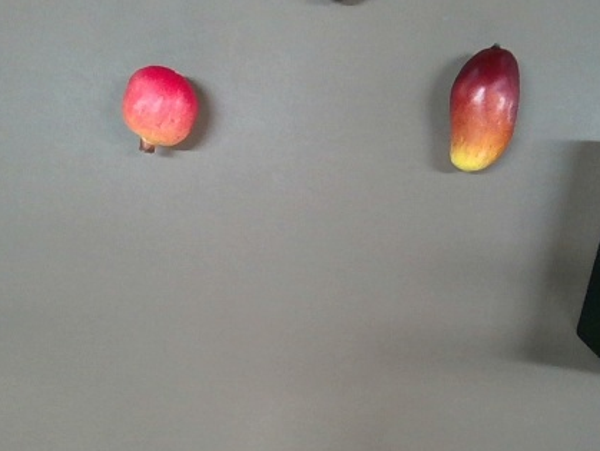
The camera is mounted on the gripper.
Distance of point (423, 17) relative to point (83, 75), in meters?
It's about 0.375 meters.
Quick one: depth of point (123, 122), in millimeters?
Maybe 638 millimeters.
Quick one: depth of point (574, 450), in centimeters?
About 62.7 centimeters from the camera.
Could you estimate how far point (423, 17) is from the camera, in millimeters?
Looks like 601 millimeters.
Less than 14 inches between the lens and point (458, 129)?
No.
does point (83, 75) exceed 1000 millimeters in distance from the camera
No.
